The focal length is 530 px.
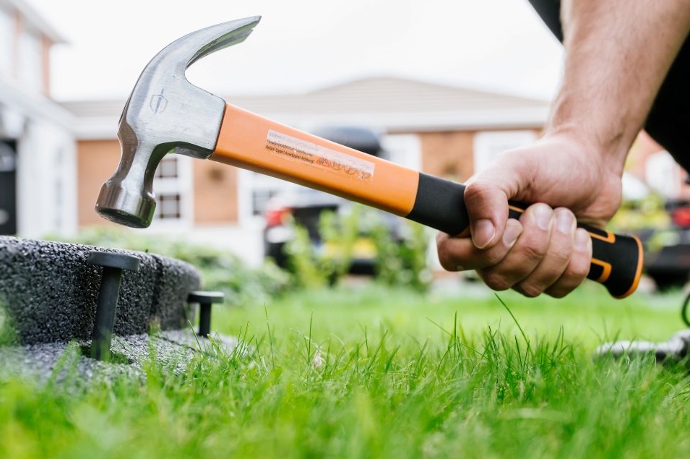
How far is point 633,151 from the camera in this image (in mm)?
6521

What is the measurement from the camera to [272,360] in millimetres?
1317

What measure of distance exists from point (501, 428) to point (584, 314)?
3.65m

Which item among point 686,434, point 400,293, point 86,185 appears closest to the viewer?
point 686,434

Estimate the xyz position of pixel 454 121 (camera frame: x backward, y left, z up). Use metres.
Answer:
(-15.21, -3.11, 3.07)

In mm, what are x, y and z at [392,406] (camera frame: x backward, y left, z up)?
(-1012, -91, -337)

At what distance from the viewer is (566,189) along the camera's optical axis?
174cm

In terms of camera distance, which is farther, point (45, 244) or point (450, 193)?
point (450, 193)

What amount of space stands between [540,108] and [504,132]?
1431 mm

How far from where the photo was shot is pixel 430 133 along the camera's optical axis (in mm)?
15422

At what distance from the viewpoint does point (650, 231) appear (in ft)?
23.8

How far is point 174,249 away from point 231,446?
5510mm

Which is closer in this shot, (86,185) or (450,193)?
(450,193)

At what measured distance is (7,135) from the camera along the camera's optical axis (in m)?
12.8

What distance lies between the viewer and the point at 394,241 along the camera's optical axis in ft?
24.4

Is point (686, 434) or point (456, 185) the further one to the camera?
point (456, 185)

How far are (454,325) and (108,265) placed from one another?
89 centimetres

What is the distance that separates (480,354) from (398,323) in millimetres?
1518

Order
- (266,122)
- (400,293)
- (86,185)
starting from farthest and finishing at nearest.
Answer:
(86,185)
(400,293)
(266,122)

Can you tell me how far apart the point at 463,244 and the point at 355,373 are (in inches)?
27.4

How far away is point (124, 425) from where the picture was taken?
2.51 feet

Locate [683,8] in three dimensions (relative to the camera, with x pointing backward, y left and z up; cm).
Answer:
(-165, -104, 68)

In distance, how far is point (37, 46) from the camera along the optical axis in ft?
47.9
